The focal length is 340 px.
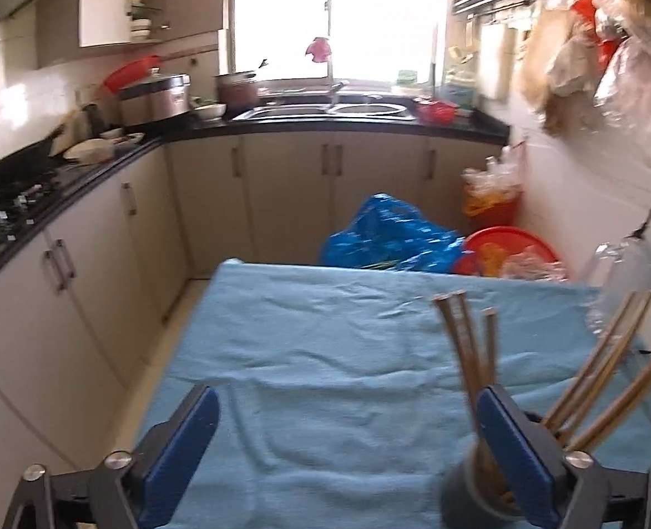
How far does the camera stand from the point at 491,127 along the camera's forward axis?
1295mm

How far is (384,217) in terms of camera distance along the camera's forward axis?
2.836 feet

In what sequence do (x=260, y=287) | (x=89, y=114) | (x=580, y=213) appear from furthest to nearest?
(x=89, y=114) > (x=580, y=213) > (x=260, y=287)

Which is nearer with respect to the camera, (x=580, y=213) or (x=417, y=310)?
(x=417, y=310)

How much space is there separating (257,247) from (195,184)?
417 millimetres

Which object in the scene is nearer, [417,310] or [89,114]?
[417,310]

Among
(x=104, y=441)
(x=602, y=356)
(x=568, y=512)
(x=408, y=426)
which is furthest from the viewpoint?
(x=104, y=441)

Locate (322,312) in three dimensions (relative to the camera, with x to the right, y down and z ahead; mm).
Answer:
(-5, 64, 451)

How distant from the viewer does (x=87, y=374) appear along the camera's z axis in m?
0.855

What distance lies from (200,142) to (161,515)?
1467mm

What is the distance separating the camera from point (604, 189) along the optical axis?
621mm

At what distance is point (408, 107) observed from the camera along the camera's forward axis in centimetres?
153.3

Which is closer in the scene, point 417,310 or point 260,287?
point 417,310

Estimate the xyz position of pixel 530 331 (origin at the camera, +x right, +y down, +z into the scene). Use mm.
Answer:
(287, 90, 412)

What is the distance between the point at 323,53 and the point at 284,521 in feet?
5.395

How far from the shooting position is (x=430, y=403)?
1.079 feet

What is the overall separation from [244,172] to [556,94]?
1184mm

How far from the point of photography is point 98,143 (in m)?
1.096

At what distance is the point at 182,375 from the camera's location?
0.358 metres

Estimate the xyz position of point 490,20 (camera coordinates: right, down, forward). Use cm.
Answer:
(71.3, -113.7, 112.7)

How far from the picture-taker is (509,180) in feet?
3.379

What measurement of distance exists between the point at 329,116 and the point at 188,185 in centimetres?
68.5

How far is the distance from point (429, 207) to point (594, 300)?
3.368 ft
